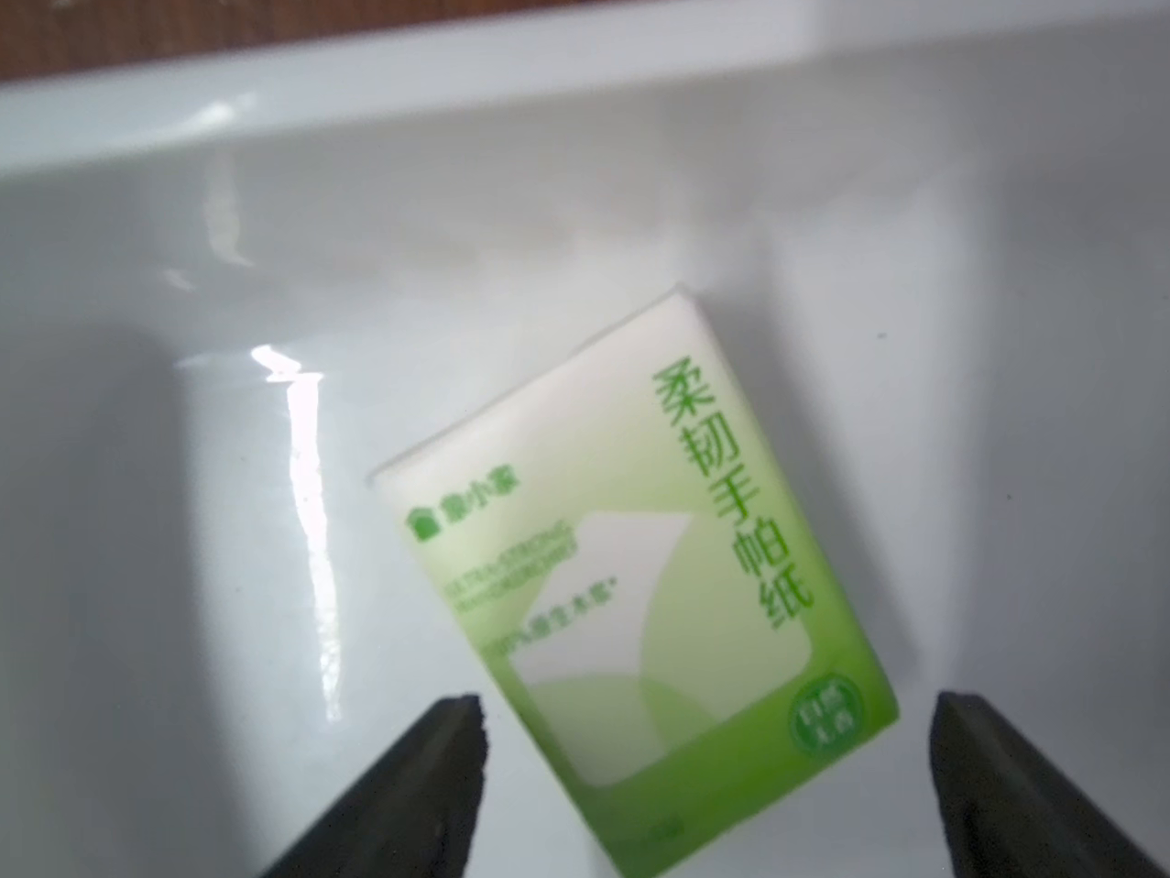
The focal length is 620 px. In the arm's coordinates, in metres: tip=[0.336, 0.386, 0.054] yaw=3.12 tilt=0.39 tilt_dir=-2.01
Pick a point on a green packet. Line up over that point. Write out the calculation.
Green packet: at (651, 583)
Where the gripper would land: (702, 740)
Offset right in the picture ~ -0.009 m
Offset up in the picture ~ 0.026 m
Picture right, in the arm's axes = (cos(yaw), sin(yaw)) = (cos(3.12), sin(3.12)) = (-1.000, 0.022)
Picture up, in the arm's axes = (-sin(yaw), cos(yaw)) = (-0.022, -1.000)
Move = offset right * picture right + offset up * picture up = -0.009 * (-1.000, 0.022) + 0.026 * (-0.022, -1.000) = (0.008, -0.026) m
New position = tip + move = (0.336, 0.386) + (0.008, -0.026) = (0.344, 0.360) m
Length of the move = sqrt(0.008**2 + (-0.026)**2) = 0.027 m
Already lined up (within 0.02 m)? 0.027 >= 0.02, so no
